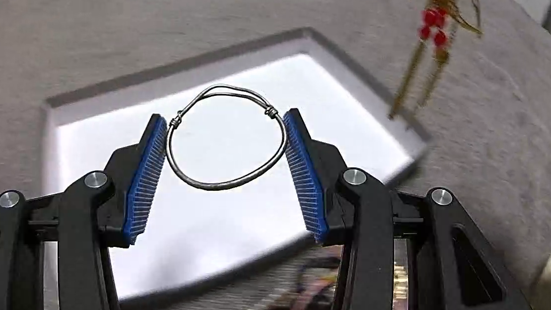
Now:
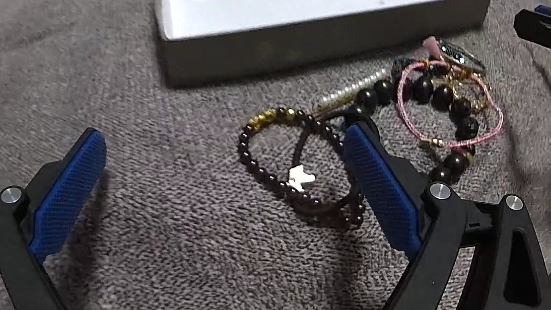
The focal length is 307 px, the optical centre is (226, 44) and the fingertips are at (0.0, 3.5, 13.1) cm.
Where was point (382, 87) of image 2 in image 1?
out of view
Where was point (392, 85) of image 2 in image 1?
out of view
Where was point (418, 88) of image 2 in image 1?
[315, 307]
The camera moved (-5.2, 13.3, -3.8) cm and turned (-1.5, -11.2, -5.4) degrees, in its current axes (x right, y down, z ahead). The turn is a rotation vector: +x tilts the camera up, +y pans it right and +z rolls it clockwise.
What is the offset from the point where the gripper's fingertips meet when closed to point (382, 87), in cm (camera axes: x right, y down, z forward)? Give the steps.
Match in image 1: out of view, so can't triangulate
Depth by eye ≈ 15.9 cm
Right of the camera ≈ 9.0 cm
Down from the camera ≈ 2.5 cm
From the fingertips = (right, down, depth) - fingertips = (9.0, 2.5, 15.9) - (0.0, 3.5, 13.1) = (9.0, -1.0, 2.8) cm
Is that point where the fingertips would close? no
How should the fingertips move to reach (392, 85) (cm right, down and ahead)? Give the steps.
Match in image 1: out of view, so can't triangulate
Depth by eye ≈ 16.2 cm
Right of the camera ≈ 9.9 cm
Down from the camera ≈ 2.4 cm
From the fingertips = (right, down, depth) - fingertips = (9.9, 2.4, 16.2) - (0.0, 3.5, 13.1) = (9.9, -1.1, 3.1) cm
Is that point where the fingertips would close? no
